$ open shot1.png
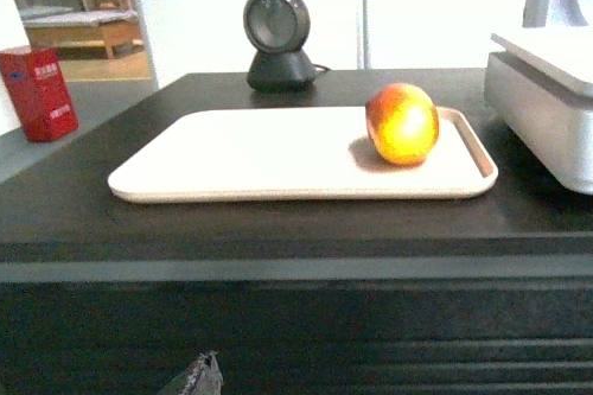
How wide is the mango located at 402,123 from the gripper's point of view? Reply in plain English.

6.1 cm

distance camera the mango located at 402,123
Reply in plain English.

Somewhere near 38.0 cm.

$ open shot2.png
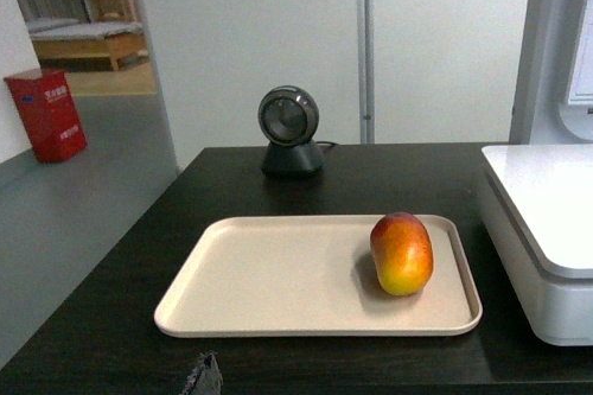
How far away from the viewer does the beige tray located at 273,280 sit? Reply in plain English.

Its depth is about 50.0 cm.

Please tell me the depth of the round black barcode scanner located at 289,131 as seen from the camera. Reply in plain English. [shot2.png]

Close to 72.6 cm.

